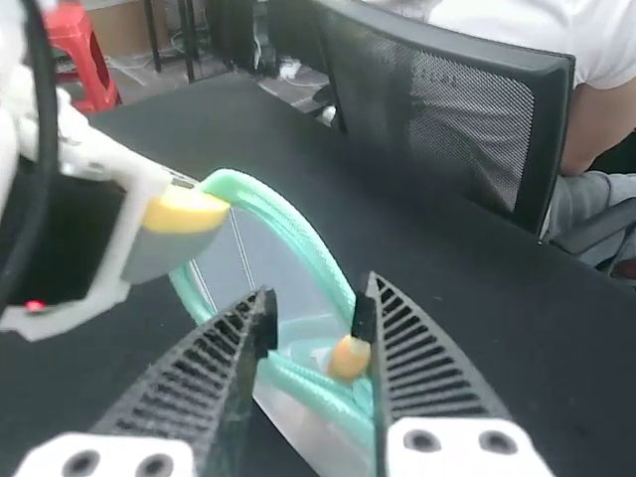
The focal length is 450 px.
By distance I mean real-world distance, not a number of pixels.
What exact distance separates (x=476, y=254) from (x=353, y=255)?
12.1 centimetres

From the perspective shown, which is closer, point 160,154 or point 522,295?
point 522,295

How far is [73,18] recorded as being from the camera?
1446 millimetres

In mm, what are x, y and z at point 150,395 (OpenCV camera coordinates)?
(-32, 32, 91)

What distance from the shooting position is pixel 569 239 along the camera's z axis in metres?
0.625

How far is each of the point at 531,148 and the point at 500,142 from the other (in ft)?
0.117

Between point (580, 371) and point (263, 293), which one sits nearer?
point (263, 293)

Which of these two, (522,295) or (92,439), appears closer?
(92,439)

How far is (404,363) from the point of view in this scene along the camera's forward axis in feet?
0.324

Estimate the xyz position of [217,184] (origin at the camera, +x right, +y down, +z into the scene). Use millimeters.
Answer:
(-35, -18, 165)

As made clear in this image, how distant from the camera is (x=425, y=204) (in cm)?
48.9

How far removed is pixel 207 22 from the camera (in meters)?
2.233

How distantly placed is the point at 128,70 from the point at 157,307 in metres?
2.075

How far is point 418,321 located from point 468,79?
0.453 metres

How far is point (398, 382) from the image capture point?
0.094 meters

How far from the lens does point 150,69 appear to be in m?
2.149

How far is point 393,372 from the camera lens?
0.317 ft
